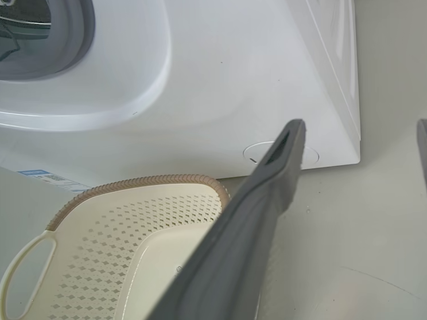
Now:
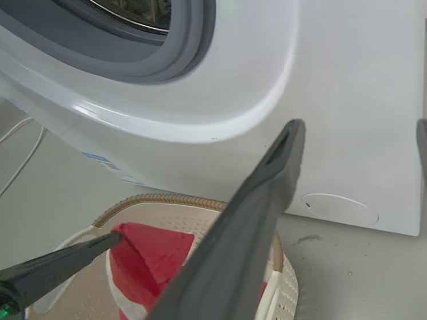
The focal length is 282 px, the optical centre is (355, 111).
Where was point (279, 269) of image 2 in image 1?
hidden
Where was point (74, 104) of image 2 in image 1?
out of view
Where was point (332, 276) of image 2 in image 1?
[294, 218]
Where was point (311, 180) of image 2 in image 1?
[245, 132]
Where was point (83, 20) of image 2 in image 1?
out of view
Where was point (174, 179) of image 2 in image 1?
[119, 172]
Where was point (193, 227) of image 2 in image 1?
[150, 209]
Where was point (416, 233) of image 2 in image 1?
[357, 161]
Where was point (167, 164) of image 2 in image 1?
[105, 156]
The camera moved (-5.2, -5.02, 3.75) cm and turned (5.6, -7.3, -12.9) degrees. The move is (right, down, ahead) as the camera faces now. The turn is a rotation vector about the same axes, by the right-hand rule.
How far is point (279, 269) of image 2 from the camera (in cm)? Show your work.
Match in image 1: hidden, so can't triangulate
Depth by eye ≈ 30.4 cm
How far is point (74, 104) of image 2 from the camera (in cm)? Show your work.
Match in image 1: out of view, so can't triangulate
Depth by eye ≈ 36.2 cm
